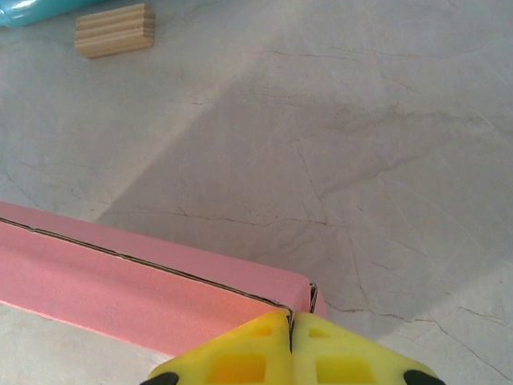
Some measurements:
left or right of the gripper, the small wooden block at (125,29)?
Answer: Left.
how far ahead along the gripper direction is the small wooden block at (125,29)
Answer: 23.0 cm.
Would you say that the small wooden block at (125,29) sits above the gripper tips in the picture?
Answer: Yes.
